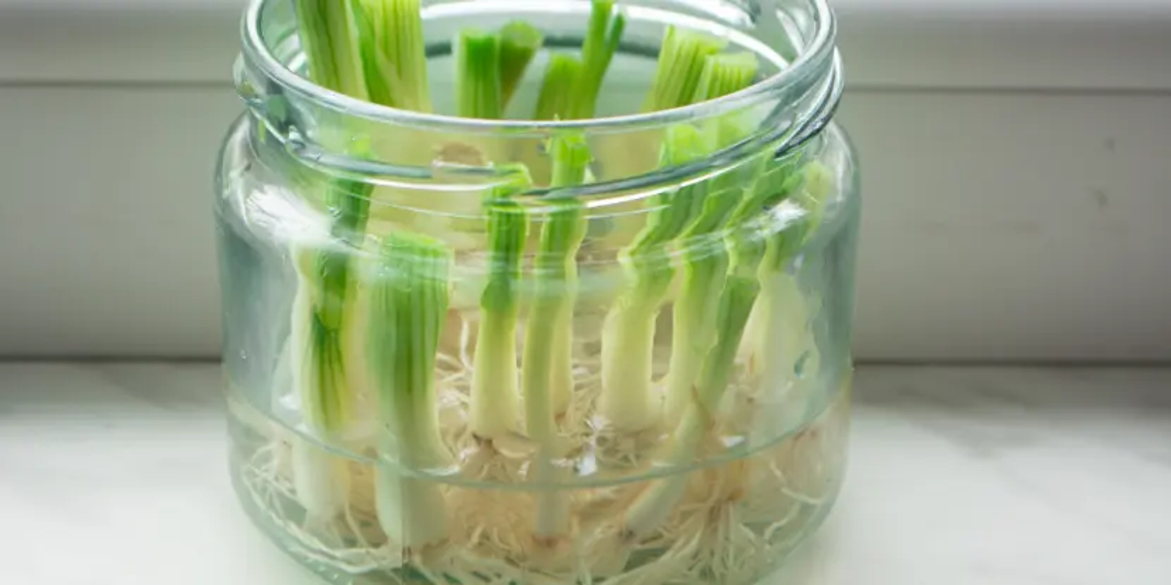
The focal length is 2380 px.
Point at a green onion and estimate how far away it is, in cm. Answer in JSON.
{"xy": [555, 326], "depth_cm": 37.6}
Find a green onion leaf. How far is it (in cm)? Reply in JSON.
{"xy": [478, 75], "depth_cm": 40.5}
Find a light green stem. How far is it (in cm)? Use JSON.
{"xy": [409, 386], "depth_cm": 37.4}
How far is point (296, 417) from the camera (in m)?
0.398
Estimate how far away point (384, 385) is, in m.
0.375
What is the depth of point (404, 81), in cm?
39.8
